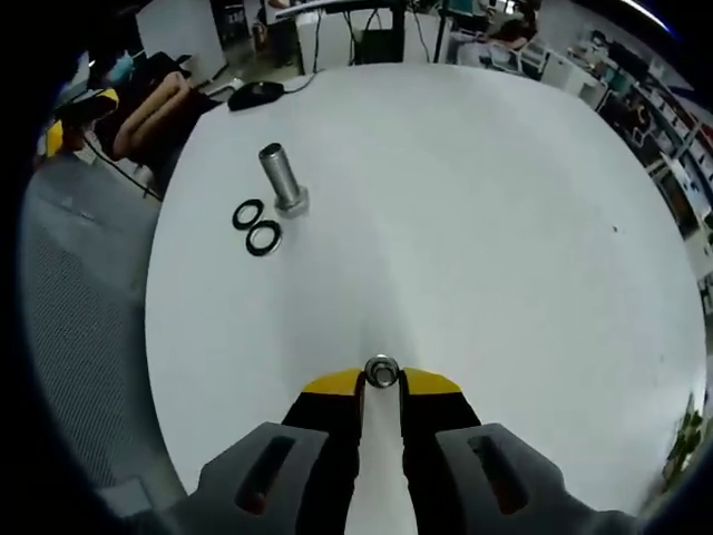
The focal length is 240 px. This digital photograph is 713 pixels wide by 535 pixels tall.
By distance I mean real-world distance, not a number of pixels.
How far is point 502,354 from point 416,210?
13.9 cm

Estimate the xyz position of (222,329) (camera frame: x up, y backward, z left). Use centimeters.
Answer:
(-5.1, -15.9, 12.1)

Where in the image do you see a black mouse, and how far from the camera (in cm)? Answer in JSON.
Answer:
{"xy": [255, 95], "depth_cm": 28.6}

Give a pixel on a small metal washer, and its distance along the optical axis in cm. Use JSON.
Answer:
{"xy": [381, 372], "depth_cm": 12.4}

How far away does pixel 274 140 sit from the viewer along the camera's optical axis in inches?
9.87

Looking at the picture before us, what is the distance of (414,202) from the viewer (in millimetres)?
203

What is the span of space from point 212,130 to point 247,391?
1.307 ft

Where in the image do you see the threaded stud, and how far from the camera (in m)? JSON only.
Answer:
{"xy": [281, 178], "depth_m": 0.162}

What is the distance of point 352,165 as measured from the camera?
224 millimetres

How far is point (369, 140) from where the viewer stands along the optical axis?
241 mm

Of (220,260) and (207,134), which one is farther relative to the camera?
(207,134)

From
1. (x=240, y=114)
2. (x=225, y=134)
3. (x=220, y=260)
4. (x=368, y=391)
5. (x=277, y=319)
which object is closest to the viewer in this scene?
(x=368, y=391)

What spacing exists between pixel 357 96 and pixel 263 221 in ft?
0.821

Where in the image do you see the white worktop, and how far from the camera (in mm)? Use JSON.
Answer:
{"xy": [479, 212], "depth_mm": 199}

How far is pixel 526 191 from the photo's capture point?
212 millimetres

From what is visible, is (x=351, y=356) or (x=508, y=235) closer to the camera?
(x=351, y=356)

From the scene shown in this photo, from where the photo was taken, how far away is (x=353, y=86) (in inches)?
12.23

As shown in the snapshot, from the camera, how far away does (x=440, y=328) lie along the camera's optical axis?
15.9 cm

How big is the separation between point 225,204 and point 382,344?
8.25 inches

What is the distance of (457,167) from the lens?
0.223 metres

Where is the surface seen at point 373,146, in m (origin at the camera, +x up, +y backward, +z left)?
(0.132, -0.237, -0.002)
